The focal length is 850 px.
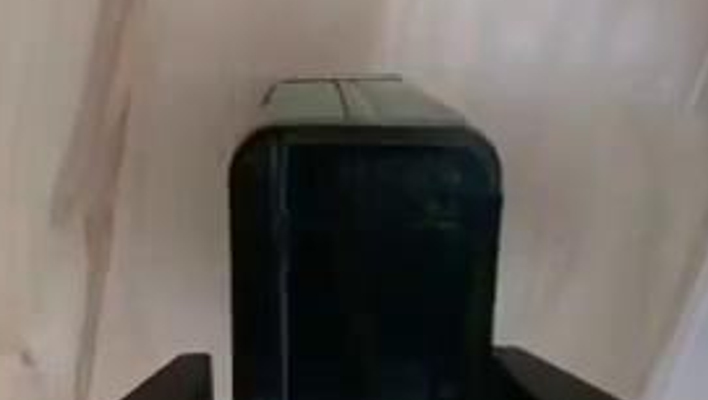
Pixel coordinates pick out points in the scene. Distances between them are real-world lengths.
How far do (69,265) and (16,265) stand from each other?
12mm

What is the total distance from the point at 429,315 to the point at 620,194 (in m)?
0.095

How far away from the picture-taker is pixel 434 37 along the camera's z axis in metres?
0.172

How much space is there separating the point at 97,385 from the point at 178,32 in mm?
80

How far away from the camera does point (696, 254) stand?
185 mm

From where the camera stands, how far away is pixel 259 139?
0.096m

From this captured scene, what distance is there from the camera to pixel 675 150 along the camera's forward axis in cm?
18.0

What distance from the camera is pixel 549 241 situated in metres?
0.182

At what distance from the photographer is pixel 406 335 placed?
99 millimetres

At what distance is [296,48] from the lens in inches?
6.74

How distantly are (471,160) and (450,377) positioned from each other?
0.026 metres

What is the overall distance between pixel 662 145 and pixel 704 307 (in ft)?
0.120

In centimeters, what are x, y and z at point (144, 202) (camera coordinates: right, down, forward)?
(-4.5, 0.1, 17.5)

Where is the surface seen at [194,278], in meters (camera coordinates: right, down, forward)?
(-0.035, 0.017, 0.179)

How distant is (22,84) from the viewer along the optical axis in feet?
0.554

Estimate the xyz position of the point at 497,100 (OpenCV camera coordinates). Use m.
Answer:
(0.028, -0.020, 0.176)

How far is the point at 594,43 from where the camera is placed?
17.5 cm

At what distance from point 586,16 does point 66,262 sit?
4.65 inches
